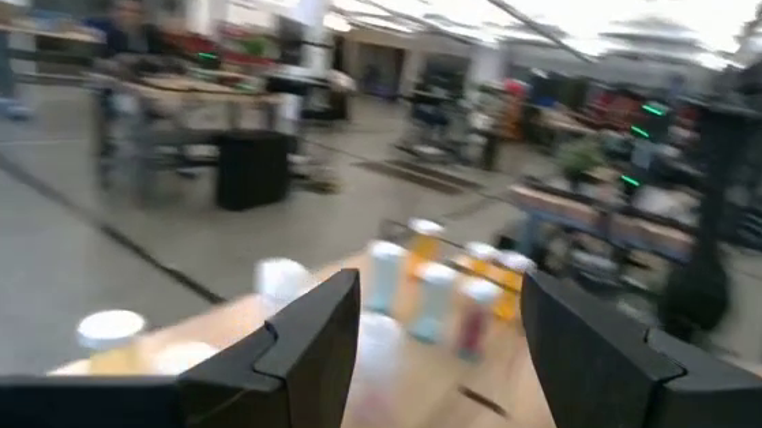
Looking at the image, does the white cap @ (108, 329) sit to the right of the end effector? No
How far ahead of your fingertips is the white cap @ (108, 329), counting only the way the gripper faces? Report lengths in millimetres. About 97 mm along the axis.
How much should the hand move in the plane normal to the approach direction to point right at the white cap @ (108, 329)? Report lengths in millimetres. Move the gripper 168 mm to the left and 79 mm down.
